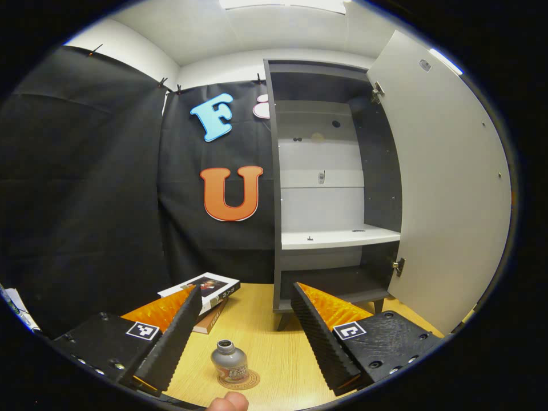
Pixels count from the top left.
distance from camera to the wooden table @ (264, 337)? I need it in millimeters.
401

distance from camera to the cabinet @ (327, 188)? I need it in millimeters.
666

distance from camera to the surface at (233, 185)? I need it in millimeters.
832

distance from camera to the surface at (216, 200)? I need it in millimeters.
823

distance from camera to the surface at (291, 101)? I need it in millimeters.
675

